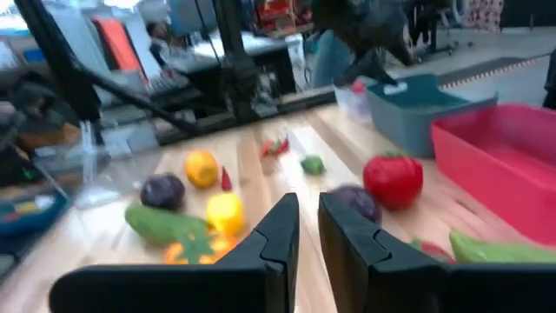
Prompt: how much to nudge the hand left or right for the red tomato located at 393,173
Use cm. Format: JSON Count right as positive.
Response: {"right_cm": 11.1}

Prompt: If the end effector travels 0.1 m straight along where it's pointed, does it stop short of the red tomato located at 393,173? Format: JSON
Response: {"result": true}

